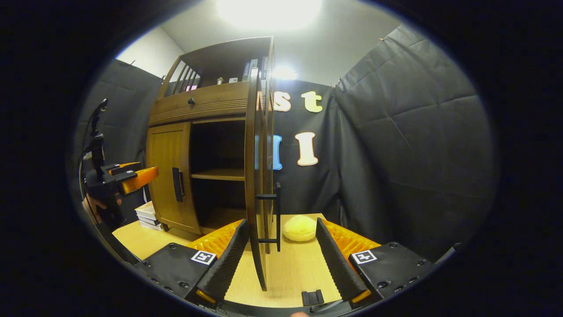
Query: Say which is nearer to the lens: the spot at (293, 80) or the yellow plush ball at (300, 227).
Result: the yellow plush ball at (300, 227)
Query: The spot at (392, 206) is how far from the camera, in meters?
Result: about 0.548 m
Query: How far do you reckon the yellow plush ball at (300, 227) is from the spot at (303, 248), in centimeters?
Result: about 11.7 cm
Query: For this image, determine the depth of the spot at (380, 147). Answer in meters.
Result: about 0.637 m
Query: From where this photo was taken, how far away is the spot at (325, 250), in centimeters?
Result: about 9.8 cm
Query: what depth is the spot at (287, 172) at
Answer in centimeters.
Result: about 116.0 cm
